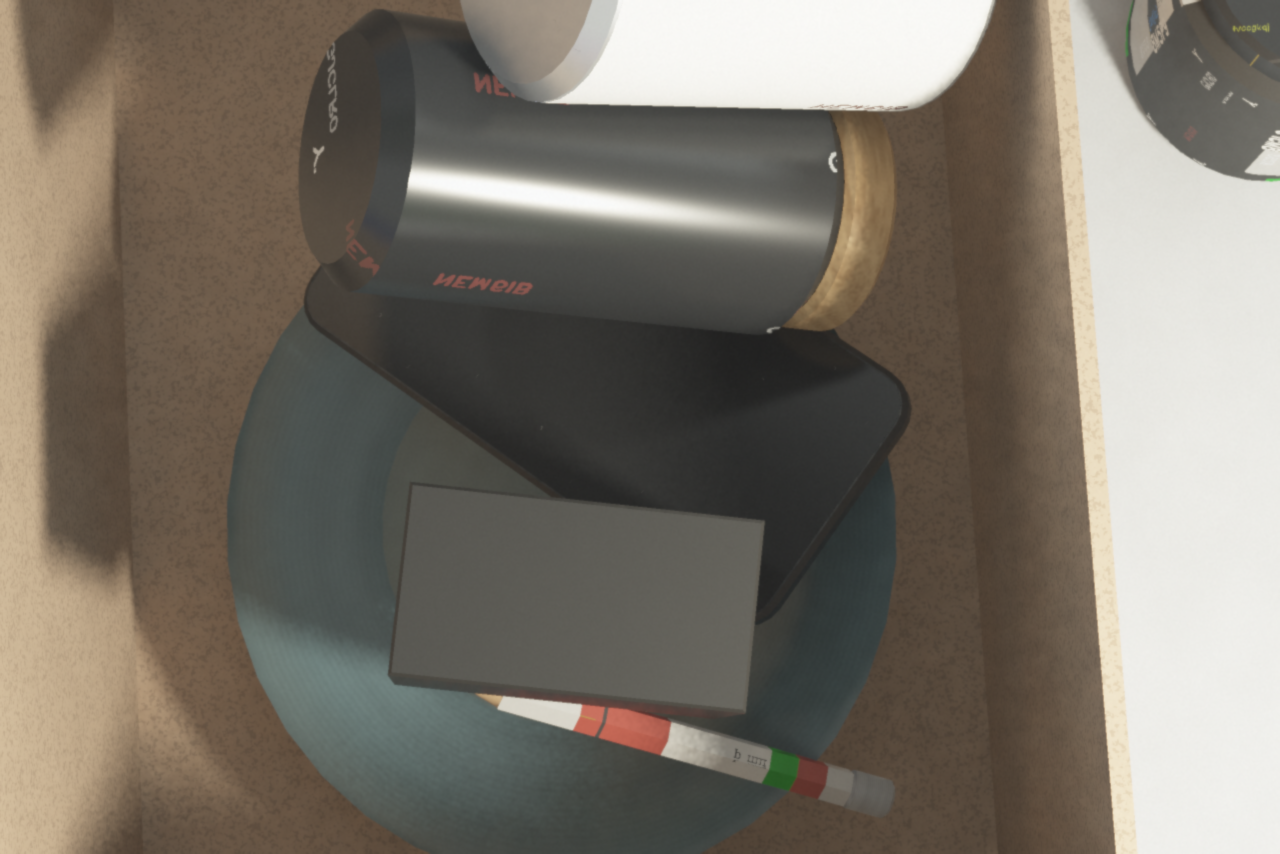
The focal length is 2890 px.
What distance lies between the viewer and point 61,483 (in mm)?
758

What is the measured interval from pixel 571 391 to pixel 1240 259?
23.1 cm

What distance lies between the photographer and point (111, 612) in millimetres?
820

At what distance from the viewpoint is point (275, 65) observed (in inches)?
34.65

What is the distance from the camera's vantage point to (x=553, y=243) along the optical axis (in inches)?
26.66

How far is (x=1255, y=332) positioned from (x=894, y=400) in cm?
17.5

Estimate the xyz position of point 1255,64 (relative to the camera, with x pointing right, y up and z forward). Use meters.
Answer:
(0.166, 0.098, 0.779)

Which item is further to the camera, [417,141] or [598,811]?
[598,811]

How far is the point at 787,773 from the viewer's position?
759 millimetres

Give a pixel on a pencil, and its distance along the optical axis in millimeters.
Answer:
(713, 752), 755 millimeters

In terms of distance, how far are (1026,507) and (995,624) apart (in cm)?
8.6

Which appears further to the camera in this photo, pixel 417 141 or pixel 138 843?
pixel 138 843

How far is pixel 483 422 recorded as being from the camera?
0.771m

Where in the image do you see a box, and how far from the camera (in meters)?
[576, 602], 0.661 meters

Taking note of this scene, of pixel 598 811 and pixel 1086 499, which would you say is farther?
pixel 598 811

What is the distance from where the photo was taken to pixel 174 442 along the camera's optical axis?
86.5cm

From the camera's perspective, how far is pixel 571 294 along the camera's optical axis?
0.692m

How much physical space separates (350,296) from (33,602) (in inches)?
5.07

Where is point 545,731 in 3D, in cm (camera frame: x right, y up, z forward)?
(-2.6, -8.5, 80.4)
